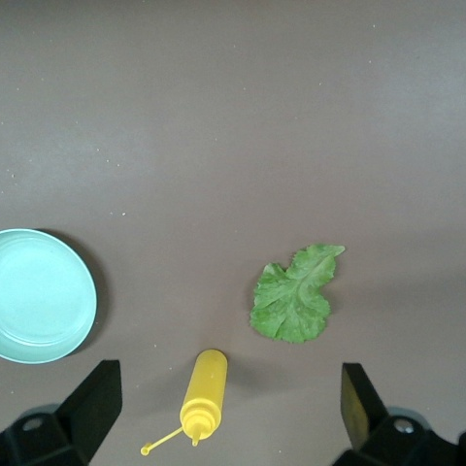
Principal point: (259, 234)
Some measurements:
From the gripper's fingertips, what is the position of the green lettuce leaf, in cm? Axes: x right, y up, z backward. (5.6, -5.1, -38.2)
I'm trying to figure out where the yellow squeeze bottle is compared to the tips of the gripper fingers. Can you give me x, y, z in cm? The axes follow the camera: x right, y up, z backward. (-5.4, -13.7, -26.1)
